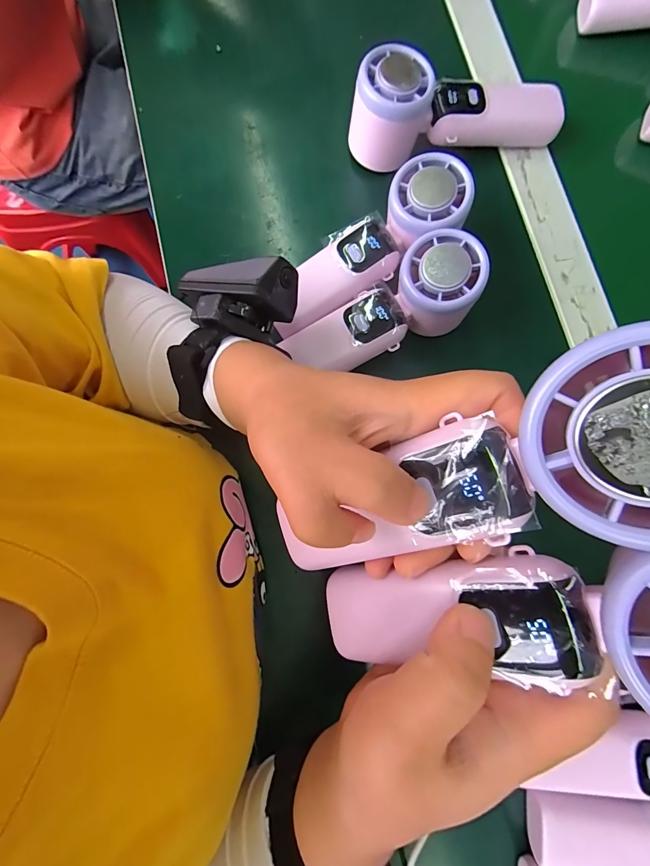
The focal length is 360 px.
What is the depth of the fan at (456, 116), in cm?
28.0
